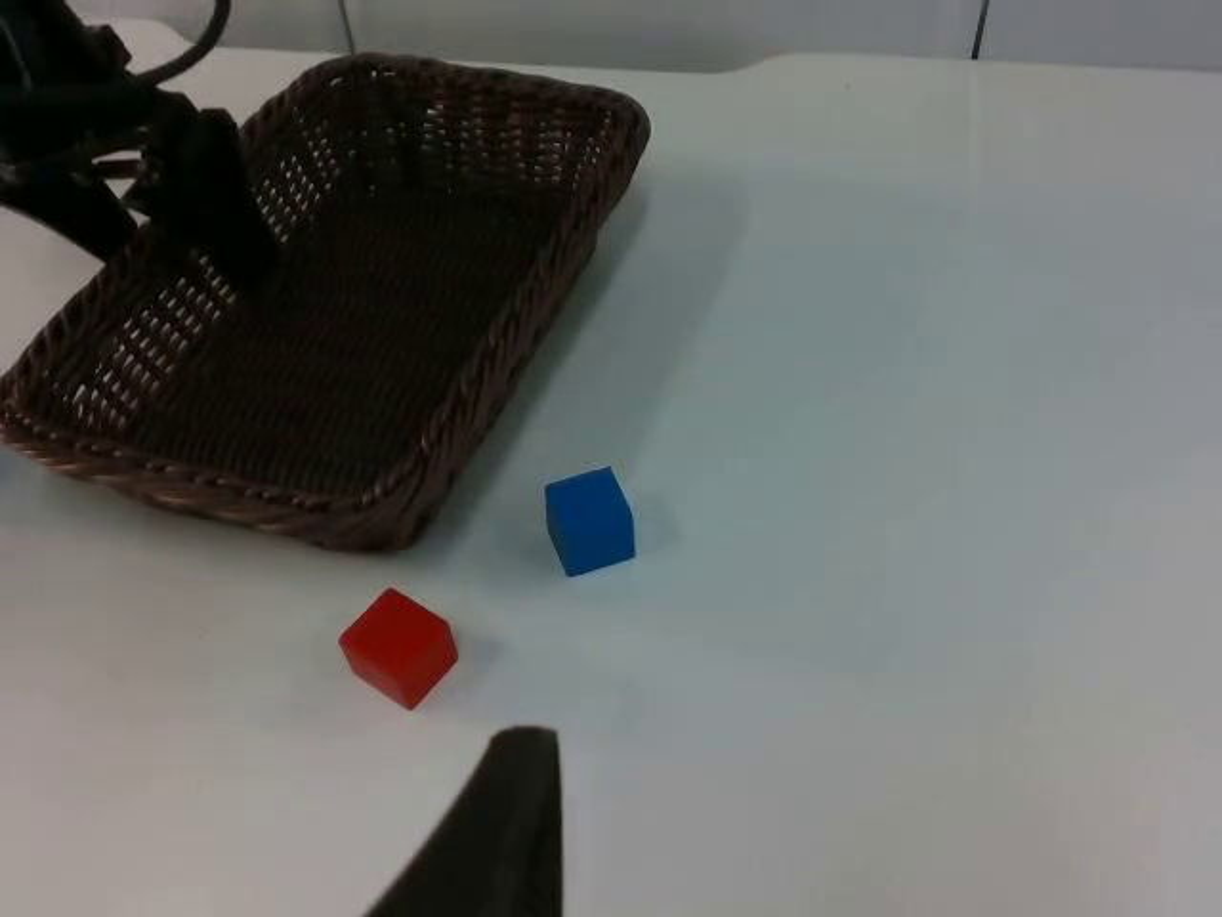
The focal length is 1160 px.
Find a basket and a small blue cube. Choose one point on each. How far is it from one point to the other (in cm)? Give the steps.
Basket: at (480, 409), depth ≈ 48.0 cm
Small blue cube: at (589, 522), depth ≈ 46.2 cm
Gap in the image plane ≈ 6.5 cm
Depth gap = 48.0 - 46.2 = 1.8 cm
Straight-line distance = √(gap in the image plane² + depth gap²) = √(6.5² + 1.8²) = 6.7 cm
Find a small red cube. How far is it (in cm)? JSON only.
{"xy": [398, 648], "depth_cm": 43.0}
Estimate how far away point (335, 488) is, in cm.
50.3
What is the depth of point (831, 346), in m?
0.56
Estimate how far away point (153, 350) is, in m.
0.54
